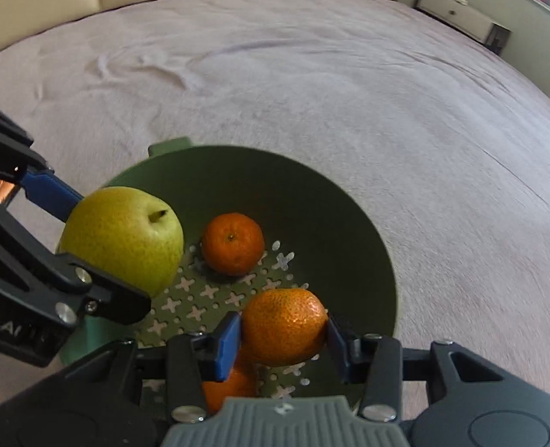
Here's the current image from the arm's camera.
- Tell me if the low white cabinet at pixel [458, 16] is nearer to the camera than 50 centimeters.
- no
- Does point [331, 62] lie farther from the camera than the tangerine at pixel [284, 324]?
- yes
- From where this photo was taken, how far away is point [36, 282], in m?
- approx. 0.067 meters
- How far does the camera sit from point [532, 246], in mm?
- approx. 326 millimeters
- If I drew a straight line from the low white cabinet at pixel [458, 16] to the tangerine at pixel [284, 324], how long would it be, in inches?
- approx. 75.0 inches
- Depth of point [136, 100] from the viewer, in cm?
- approx. 38.0 centimeters
